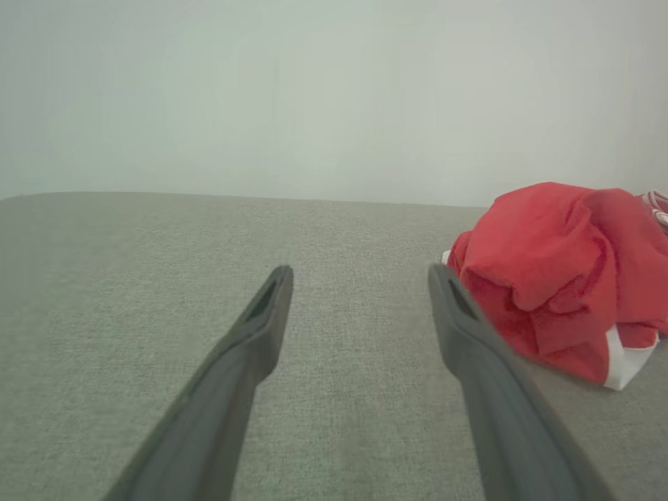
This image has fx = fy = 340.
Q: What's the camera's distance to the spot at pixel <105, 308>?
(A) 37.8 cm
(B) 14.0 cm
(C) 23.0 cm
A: C
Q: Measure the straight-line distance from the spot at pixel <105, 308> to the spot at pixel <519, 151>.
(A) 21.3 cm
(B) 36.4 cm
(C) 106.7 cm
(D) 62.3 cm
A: D
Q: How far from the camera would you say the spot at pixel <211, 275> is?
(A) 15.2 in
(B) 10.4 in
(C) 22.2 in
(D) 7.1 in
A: B
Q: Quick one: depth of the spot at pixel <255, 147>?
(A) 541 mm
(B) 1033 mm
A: A
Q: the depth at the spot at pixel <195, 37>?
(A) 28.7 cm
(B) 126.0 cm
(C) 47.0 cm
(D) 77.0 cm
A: C
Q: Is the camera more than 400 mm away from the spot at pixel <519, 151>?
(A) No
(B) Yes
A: B
